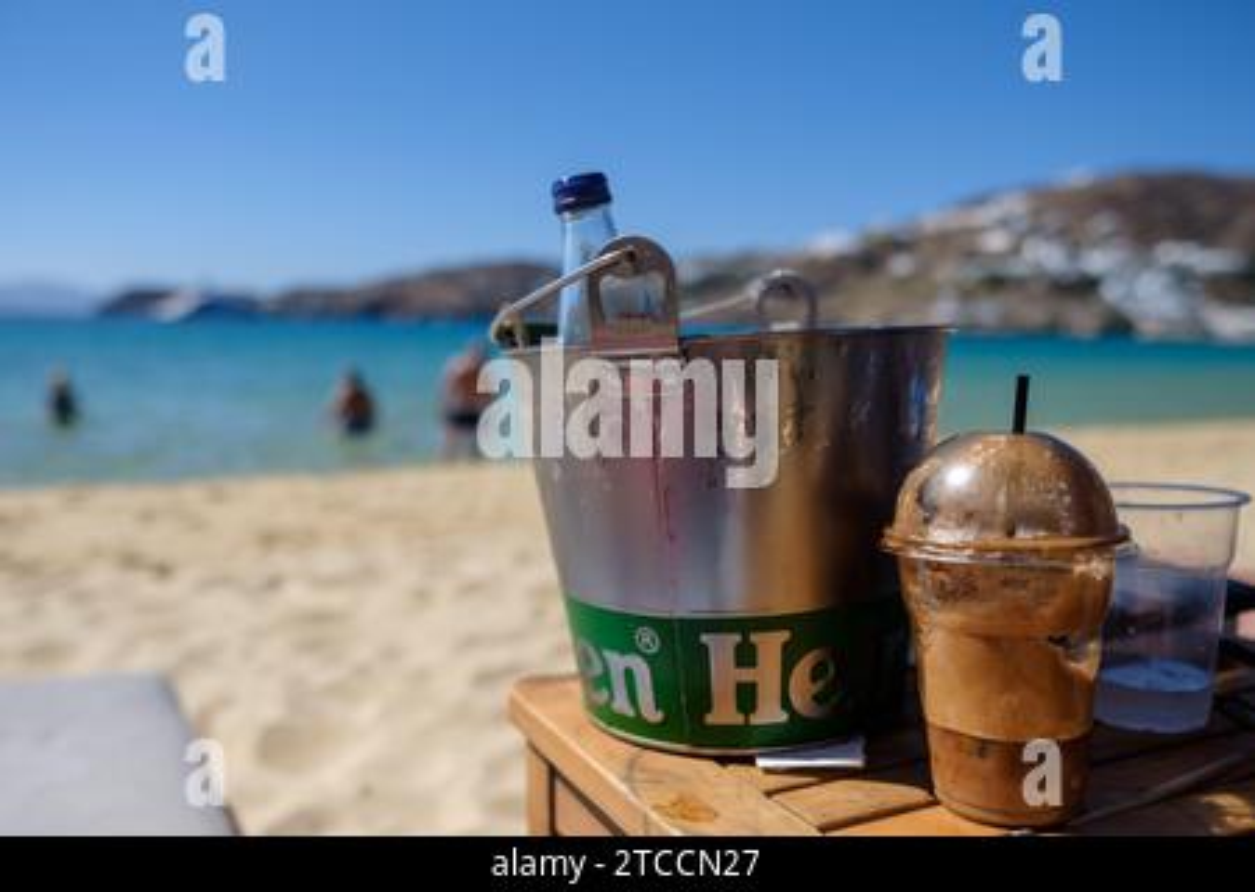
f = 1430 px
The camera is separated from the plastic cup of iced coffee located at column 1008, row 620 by 0.572 m.
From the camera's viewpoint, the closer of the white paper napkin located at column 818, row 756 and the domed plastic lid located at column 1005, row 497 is the domed plastic lid.
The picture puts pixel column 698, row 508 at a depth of 0.637 m.
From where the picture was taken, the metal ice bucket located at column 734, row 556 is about 0.642 m away.
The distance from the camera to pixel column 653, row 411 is 0.628 m.
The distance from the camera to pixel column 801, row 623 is 0.656 m.
